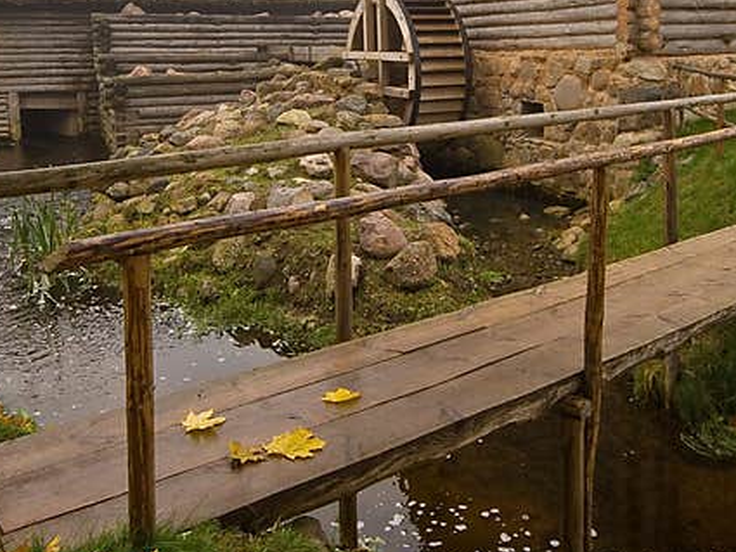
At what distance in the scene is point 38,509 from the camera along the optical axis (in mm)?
3061

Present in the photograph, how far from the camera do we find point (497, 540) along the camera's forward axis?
5290mm

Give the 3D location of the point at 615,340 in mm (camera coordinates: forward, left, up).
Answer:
(4758, -1357, -340)

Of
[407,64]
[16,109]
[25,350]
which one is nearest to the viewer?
[25,350]

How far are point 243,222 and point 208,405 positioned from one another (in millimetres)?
1361

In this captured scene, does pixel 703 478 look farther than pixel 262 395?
Yes

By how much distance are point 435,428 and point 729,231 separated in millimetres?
4646

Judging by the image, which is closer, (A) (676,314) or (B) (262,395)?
(B) (262,395)

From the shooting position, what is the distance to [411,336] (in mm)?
4820

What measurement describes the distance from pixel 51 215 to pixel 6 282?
1.25 metres

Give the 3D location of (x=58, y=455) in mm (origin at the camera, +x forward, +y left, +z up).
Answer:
(3449, 1202, -687)

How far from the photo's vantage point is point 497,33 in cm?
1488

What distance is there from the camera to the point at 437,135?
4860mm

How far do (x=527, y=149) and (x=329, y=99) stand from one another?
11.9ft

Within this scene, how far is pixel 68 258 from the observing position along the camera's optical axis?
2.47 metres

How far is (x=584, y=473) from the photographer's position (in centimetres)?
433

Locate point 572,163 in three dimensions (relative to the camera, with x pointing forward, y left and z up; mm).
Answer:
(4063, -979, 543)

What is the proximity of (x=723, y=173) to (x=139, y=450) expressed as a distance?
8152 mm

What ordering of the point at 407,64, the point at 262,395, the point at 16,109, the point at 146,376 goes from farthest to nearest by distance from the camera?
the point at 16,109
the point at 407,64
the point at 262,395
the point at 146,376

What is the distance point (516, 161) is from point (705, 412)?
8277mm

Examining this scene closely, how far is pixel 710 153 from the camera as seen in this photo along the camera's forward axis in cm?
1001

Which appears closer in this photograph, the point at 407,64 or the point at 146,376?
the point at 146,376

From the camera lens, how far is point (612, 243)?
9.08m
